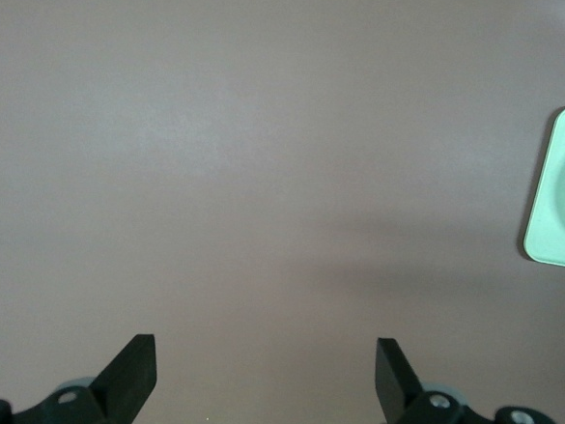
| the surface at (186, 210) depth from viewpoint | 25.5 in |
| the surface at (281, 103) to the surface at (307, 161) straight line | 4.1 in |
| measured distance the surface at (186, 210) to the surface at (474, 386) | 23.9 in |
| distance from camera to the surface at (26, 405) | 27.4 in |
| the surface at (307, 161) range from camera | 24.9 in |
